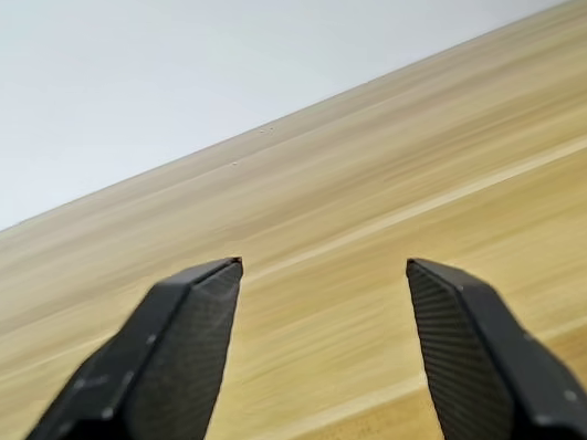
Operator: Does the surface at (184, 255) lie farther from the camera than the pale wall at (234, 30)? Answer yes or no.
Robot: No
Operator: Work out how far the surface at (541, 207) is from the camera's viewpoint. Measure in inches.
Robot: Approximately 8.2in
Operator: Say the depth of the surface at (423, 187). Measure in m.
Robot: Approximately 0.274m
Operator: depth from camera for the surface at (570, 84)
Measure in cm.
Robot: Approximately 31.7cm
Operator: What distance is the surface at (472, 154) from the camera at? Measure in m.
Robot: Approximately 0.286m
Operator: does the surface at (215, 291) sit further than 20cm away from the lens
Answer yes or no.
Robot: No
